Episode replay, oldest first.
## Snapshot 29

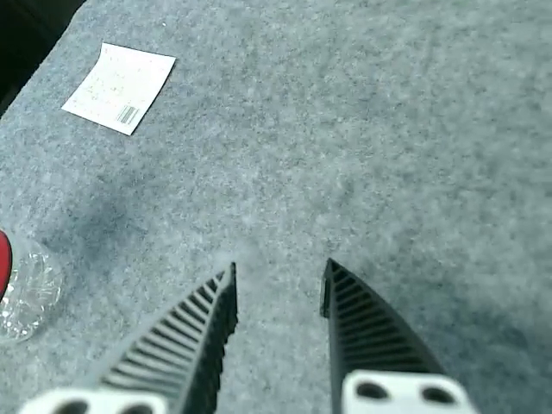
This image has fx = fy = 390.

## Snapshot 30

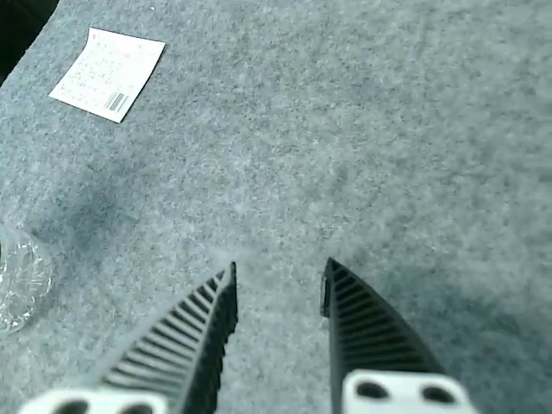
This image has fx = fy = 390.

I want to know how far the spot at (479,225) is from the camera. ~15.8 cm
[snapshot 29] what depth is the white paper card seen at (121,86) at ~28.8 cm
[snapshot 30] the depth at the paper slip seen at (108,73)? ~28.2 cm
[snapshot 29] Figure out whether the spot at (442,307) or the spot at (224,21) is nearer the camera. The spot at (442,307)
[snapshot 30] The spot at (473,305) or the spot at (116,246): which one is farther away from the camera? The spot at (116,246)
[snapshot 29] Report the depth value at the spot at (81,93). ~30.4 cm
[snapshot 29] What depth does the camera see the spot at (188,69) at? ~26.6 cm
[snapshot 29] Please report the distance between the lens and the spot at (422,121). ~19.0 cm
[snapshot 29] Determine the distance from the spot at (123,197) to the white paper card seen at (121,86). ~9.4 cm
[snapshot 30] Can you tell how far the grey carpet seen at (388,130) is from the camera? ~18.5 cm
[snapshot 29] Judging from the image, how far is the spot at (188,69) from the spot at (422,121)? ~16.0 cm
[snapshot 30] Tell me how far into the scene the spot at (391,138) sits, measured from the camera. ~18.3 cm
